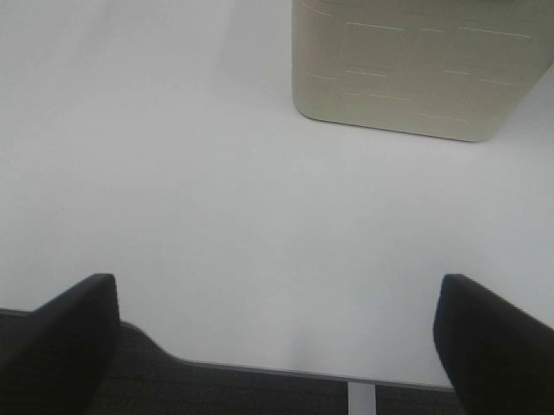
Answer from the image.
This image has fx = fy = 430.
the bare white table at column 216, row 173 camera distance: 357 millimeters
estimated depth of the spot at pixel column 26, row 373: 78 millimeters
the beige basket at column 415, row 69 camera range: 309 millimeters
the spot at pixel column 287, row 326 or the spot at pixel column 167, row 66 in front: the spot at pixel column 287, row 326
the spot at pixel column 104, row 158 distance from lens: 363 millimeters
